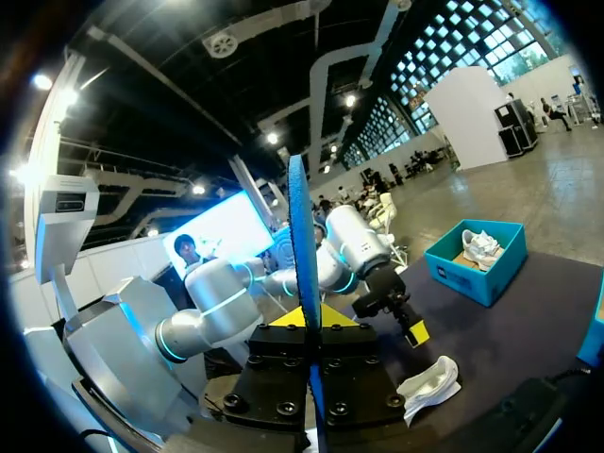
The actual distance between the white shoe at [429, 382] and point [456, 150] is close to 6.6 m.
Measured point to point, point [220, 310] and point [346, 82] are 6.7 m apart.
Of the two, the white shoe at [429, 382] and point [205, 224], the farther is point [205, 224].
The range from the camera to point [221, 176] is 5.9 m.
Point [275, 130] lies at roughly 5.7 m from the camera.
